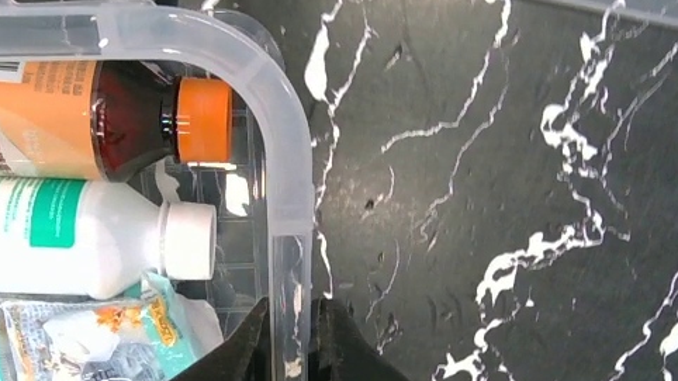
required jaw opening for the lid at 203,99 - 1.8 cm
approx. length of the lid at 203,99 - 2.6 cm
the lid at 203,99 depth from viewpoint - 17.8 cm
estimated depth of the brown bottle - 16.7 cm
